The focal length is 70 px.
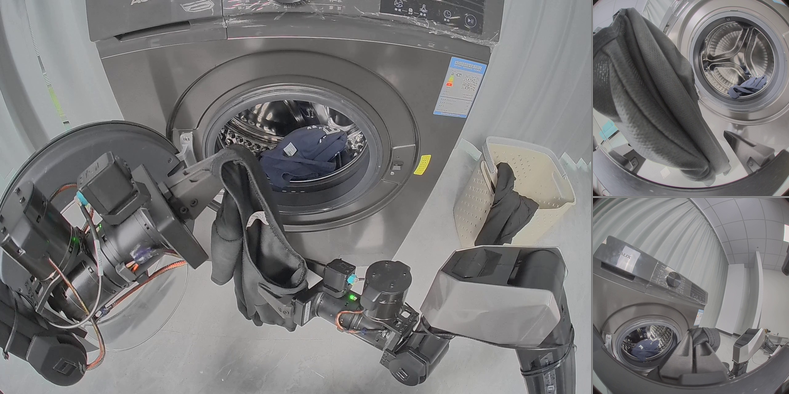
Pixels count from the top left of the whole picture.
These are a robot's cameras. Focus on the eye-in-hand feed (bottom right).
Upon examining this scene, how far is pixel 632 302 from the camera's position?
0.169 meters

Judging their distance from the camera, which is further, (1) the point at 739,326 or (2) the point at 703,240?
(1) the point at 739,326

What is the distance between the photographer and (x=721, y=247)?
184.7cm

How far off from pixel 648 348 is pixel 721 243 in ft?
9.393

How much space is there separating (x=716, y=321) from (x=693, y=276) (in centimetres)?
181.4

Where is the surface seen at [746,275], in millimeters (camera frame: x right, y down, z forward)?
(2250, -819, 2128)

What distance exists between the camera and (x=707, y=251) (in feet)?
4.218

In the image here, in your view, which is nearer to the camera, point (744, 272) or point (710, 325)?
point (710, 325)

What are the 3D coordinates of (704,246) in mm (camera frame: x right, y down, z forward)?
(295, -1056, 1210)

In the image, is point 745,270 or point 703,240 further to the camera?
point 745,270

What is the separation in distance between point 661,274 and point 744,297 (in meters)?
2.734

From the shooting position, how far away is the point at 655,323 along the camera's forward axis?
23.3 cm

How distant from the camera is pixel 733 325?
1.815 m

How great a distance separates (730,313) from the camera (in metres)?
1.971

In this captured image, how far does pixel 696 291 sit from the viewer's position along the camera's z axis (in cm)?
38.0

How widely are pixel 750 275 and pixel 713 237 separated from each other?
6.802ft

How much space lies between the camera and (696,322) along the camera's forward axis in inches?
16.80
